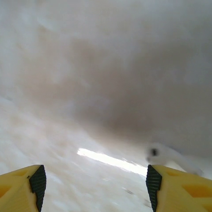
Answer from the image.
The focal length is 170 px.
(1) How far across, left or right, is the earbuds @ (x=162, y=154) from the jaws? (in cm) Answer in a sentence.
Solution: The lateral offset of the earbuds @ (x=162, y=154) from the gripper fingertips is 4.4 cm to the right.
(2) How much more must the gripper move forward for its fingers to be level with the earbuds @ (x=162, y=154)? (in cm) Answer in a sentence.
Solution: For the fingertips to be even with the earbuds @ (x=162, y=154), the arm must advance 2.2 cm.
